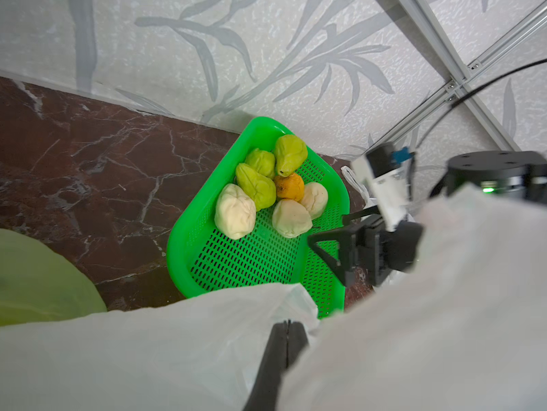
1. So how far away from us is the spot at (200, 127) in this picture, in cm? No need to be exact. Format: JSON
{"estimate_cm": 50}
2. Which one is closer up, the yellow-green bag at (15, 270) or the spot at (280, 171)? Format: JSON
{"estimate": "yellow-green bag at (15, 270)"}
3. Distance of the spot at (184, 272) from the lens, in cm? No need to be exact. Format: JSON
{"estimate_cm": 26}
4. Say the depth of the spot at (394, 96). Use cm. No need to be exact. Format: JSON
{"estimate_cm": 65}
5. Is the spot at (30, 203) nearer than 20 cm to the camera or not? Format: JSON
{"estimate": false}
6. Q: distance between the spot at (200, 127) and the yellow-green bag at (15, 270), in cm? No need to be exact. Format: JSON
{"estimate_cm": 39}
